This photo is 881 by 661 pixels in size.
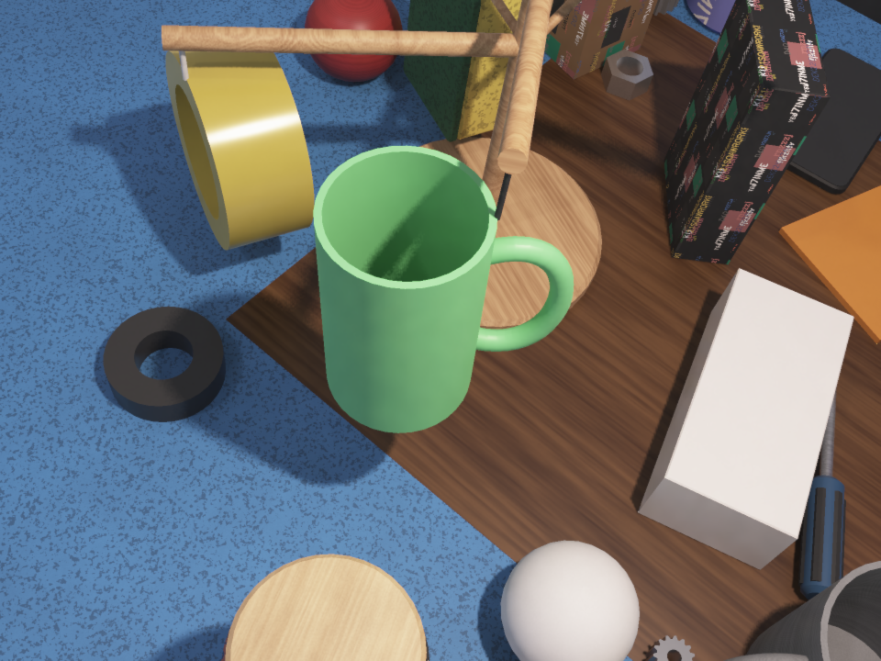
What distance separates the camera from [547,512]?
1.717ft

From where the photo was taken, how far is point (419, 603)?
19.24 inches

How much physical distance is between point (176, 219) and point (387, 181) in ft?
0.888

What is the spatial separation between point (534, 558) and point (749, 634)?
0.136 m

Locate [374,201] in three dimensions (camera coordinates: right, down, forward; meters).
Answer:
(-0.027, -0.052, 0.384)

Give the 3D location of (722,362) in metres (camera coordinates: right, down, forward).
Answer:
(0.158, 0.018, 0.531)

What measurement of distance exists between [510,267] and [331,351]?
0.225 meters

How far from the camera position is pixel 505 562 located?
0.506 meters

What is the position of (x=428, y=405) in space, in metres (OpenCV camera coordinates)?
(-0.005, 0.032, 0.406)

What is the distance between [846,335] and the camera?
55.1 centimetres

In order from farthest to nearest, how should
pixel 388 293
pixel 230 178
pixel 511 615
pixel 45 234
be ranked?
pixel 45 234
pixel 230 178
pixel 511 615
pixel 388 293

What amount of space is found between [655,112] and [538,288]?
0.206 meters

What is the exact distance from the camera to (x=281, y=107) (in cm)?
48.5

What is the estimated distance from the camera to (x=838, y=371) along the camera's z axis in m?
0.536

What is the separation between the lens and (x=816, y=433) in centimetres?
51.2

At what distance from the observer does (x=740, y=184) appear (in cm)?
56.9

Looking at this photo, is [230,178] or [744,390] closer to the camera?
[230,178]

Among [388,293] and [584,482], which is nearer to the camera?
[388,293]

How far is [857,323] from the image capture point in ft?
2.033

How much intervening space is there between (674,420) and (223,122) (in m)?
0.299

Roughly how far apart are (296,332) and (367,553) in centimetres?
14.3

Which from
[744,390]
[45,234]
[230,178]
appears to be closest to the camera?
[230,178]

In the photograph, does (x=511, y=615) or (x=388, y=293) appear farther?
(x=511, y=615)
